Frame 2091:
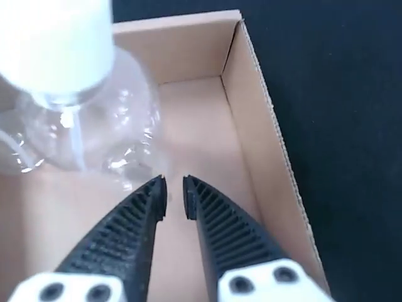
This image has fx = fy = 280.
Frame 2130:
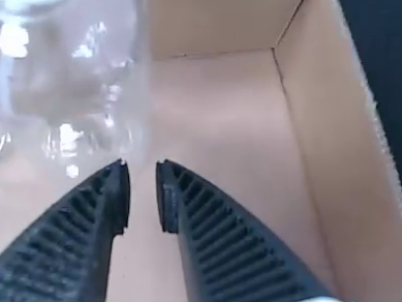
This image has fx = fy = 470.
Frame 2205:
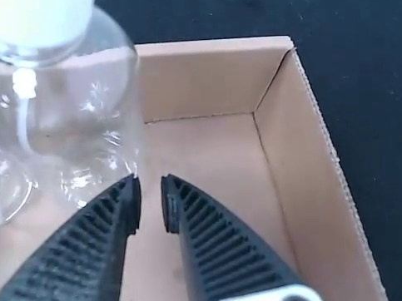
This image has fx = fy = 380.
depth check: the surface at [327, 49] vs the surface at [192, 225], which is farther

The farther one is the surface at [327, 49].

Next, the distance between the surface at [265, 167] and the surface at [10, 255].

Best guess: 0.123 m.

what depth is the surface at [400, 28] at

Roughly 0.239 m from the viewpoint.

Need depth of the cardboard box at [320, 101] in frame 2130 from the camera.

It's about 0.167 m away.

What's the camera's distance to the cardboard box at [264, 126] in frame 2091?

0.137 m from the camera.

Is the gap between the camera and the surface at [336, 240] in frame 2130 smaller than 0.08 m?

No

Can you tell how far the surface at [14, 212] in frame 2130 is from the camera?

Around 0.161 m.

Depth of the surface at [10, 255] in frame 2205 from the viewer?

It's roughly 0.156 m from the lens.

